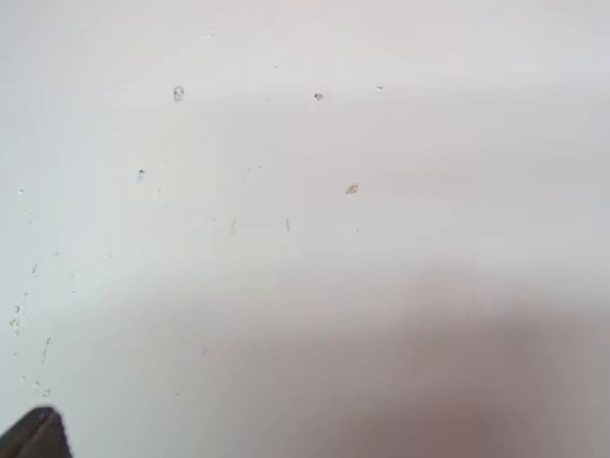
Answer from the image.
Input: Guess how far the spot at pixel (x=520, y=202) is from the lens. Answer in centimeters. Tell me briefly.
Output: From the viewpoint of this photo, the spot at pixel (x=520, y=202) is 24.0 centimeters away.
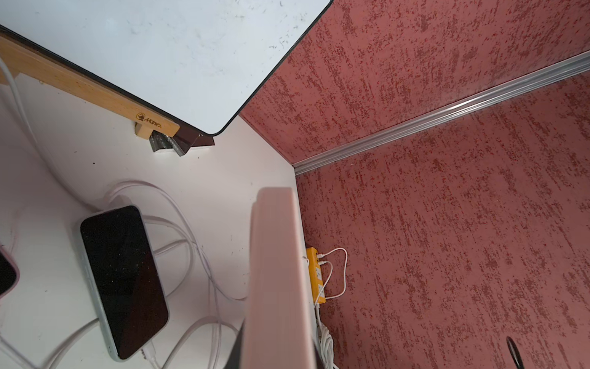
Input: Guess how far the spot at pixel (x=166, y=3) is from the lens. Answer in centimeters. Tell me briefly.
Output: From the viewpoint of this photo, the spot at pixel (x=166, y=3) is 25.9 centimeters away.
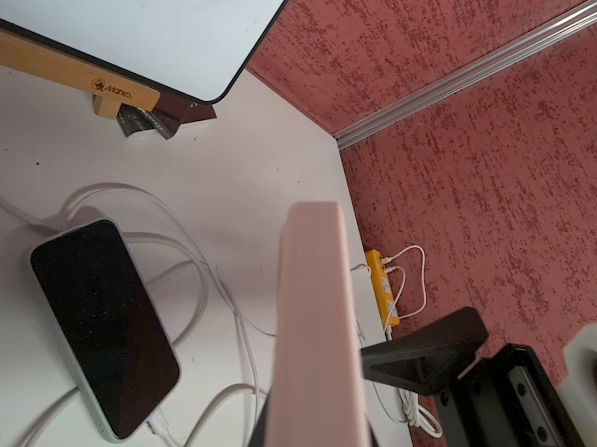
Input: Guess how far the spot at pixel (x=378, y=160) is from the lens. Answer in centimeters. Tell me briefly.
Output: From the viewpoint of this photo, the spot at pixel (x=378, y=160) is 92.8 centimeters away.
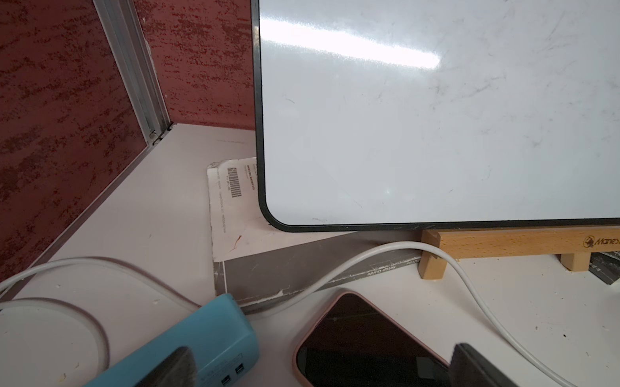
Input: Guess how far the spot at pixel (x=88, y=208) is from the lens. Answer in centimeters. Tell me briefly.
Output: From the viewpoint of this photo, the spot at pixel (x=88, y=208) is 35.6 centimeters away.
